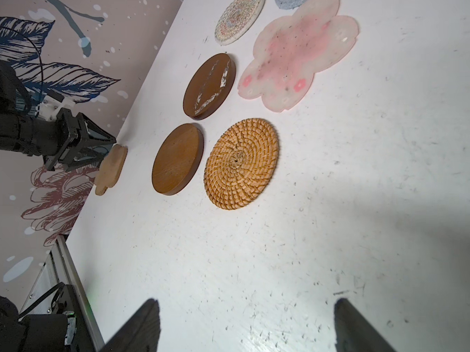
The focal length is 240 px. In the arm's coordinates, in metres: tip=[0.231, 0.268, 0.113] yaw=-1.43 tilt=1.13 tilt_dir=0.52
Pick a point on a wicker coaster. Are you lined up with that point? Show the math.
Wicker coaster: at (241, 161)
Going straight down, the gripper lands at: (335, 314)
Error right in the image ≈ -0.075 m
Error up in the image ≈ 0.146 m
Image right, in the arm's axes = (cos(yaw), sin(yaw)) = (cos(-1.43), sin(-1.43)) = (0.140, -0.990)
Image up, in the arm's axes = (-sin(yaw), cos(yaw)) = (0.990, 0.140)
Move = error right · image right + error up · image up = -0.075 · (0.140, -0.990) + 0.146 · (0.990, 0.140) = (0.134, 0.095) m
New position = tip + move = (0.231, 0.268) + (0.134, 0.095) = (0.365, 0.363) m
Length of the move = √(0.134² + 0.095²) = 0.164 m
Lined up (within 0.02 m)? 0.164 ≥ 0.02, so no
